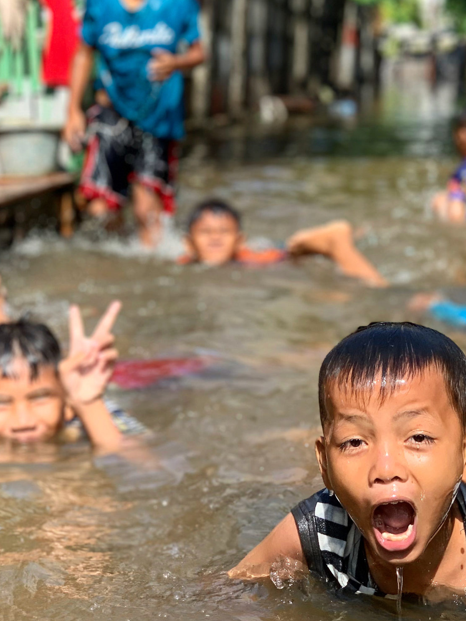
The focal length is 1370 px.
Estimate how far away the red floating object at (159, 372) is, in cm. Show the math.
Edges: (112, 375), (204, 368)
Real size ≈ 35.6 cm
Size in pixels = sqrt((204 - 112)^2 + (375 - 368)^2) = 92 px
Distance = focal length * real size / size in pixels = 1370 * 35.6 / 92 = 530.1 cm
